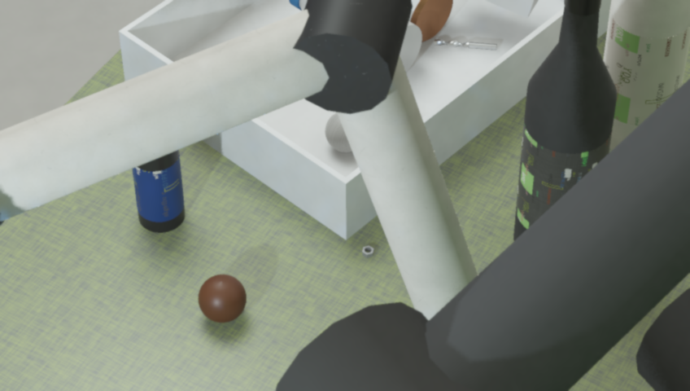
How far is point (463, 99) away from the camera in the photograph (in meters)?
1.73

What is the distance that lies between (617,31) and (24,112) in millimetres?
1563

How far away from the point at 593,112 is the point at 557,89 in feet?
0.12

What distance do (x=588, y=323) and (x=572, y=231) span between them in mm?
53

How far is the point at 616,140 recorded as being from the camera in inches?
69.40

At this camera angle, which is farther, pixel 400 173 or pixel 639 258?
pixel 400 173

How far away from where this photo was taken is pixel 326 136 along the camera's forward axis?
1.75m

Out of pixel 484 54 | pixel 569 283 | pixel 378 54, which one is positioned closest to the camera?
pixel 569 283

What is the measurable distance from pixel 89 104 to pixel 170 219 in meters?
0.55

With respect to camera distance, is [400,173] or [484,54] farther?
[484,54]

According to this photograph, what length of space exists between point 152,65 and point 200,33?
0.12 m

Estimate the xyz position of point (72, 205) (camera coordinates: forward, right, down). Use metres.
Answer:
(1.726, -0.256, 0.010)

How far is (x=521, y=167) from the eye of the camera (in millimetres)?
1619

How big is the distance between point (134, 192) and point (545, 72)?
1.409 feet

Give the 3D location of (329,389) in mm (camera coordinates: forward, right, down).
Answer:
(1001, -9, 105)

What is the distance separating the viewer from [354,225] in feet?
5.55

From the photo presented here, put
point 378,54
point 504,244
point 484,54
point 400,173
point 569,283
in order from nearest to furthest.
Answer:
point 569,283 → point 378,54 → point 400,173 → point 504,244 → point 484,54

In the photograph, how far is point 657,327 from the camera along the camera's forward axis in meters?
1.39

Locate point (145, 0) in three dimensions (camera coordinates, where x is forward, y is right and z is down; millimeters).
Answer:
(3228, -350, -341)

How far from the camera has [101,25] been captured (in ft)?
10.44

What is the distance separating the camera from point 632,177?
1.05 metres

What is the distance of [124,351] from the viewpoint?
5.271ft

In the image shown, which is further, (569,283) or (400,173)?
(400,173)
